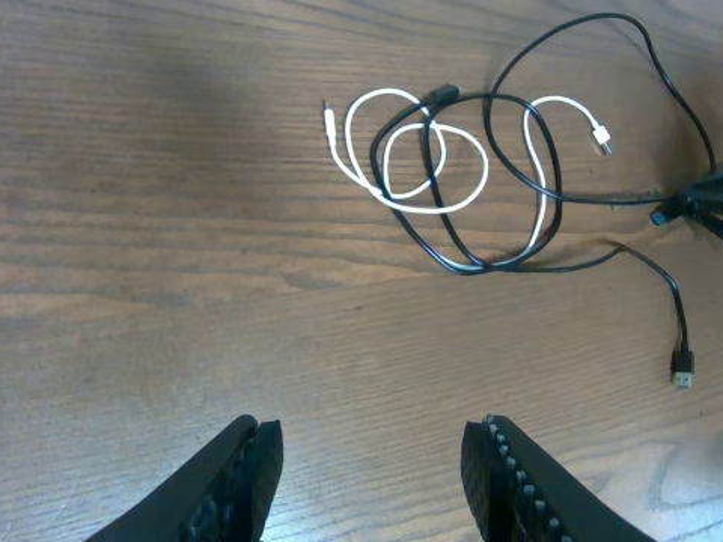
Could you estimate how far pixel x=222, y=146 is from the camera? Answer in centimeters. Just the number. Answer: 32.5
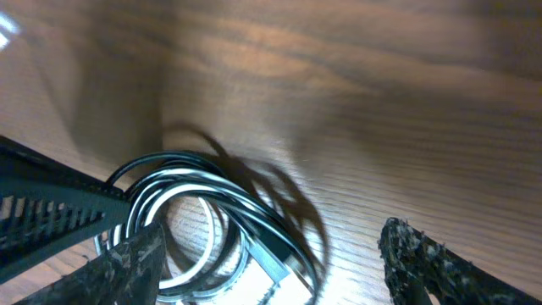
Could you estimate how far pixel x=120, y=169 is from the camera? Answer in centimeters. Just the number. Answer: 17.8
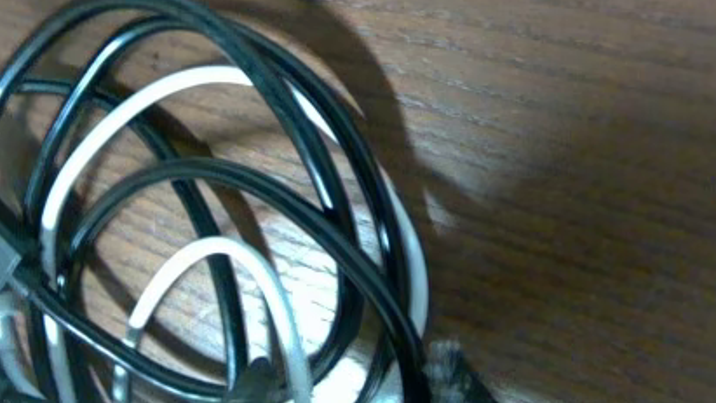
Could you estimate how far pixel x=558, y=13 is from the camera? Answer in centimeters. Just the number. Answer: 9.6
